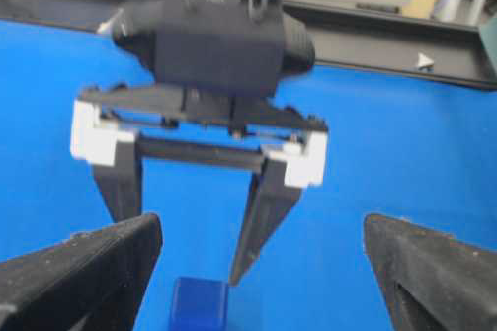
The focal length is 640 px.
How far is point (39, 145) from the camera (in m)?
0.598
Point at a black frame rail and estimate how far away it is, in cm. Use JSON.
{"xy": [384, 48], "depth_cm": 87.6}
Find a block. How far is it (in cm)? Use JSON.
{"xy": [198, 317], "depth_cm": 42.5}
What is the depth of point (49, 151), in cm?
59.5
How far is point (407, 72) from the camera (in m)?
0.823
